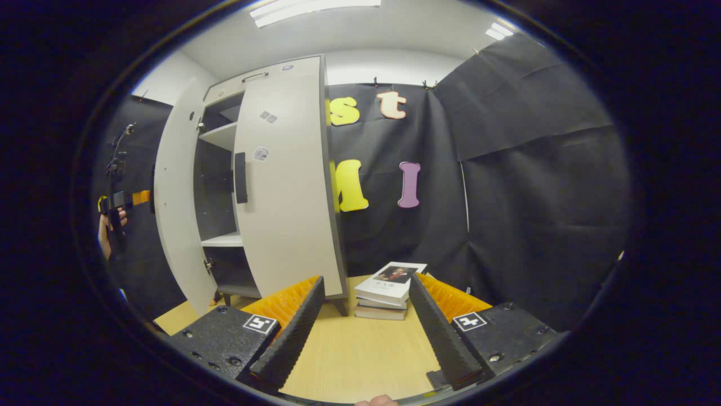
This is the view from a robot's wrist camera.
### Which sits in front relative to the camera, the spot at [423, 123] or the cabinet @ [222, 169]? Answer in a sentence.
Comparing the spot at [423, 123] with the cabinet @ [222, 169], the nearer to the camera is the cabinet @ [222, 169].

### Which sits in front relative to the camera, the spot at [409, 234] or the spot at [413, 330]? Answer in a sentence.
Comparing the spot at [409, 234] with the spot at [413, 330], the nearer to the camera is the spot at [413, 330].

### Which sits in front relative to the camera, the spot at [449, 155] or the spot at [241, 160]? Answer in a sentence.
Comparing the spot at [449, 155] with the spot at [241, 160], the nearer to the camera is the spot at [241, 160].

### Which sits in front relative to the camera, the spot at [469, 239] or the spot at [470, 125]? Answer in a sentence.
Comparing the spot at [469, 239] with the spot at [470, 125], the nearer to the camera is the spot at [470, 125].

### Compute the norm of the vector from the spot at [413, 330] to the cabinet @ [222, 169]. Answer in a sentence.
From the spot at [413, 330] to the cabinet @ [222, 169] it is 1.026 m.

